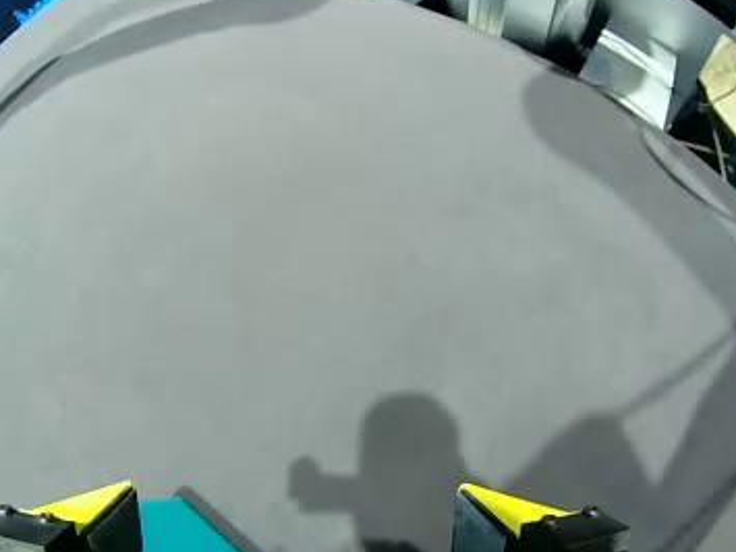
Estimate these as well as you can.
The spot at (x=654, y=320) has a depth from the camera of thirty-four centimetres.
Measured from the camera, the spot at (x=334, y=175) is forty centimetres away.
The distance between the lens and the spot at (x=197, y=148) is forty-three centimetres.
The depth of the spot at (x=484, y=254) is thirty-seven centimetres.
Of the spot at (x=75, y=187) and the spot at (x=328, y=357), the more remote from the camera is the spot at (x=75, y=187).
